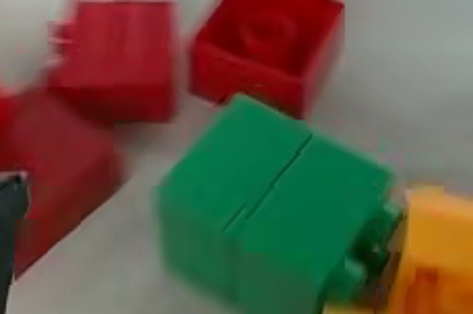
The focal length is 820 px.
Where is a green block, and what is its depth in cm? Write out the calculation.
Position in the image: (271, 207)
Edge pixels: (244, 313), (383, 165)
Apparent size = √((383 - 244)² + (313 - 165)²) = 203 px
Physical size ≈ 4.2 cm
Distance from the camera = focal length × physical size / apparent size = 820 × 4.2 / 203 = 17.0 cm
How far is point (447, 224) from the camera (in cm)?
15.4
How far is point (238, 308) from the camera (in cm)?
17.5
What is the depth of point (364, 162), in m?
0.16
